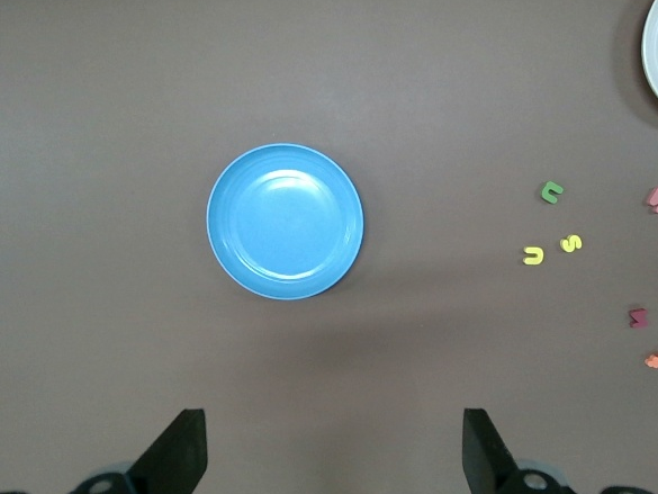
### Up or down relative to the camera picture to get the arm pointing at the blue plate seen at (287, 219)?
Up.

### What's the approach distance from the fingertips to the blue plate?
Approx. 40.9 centimeters.

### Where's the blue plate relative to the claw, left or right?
Left.

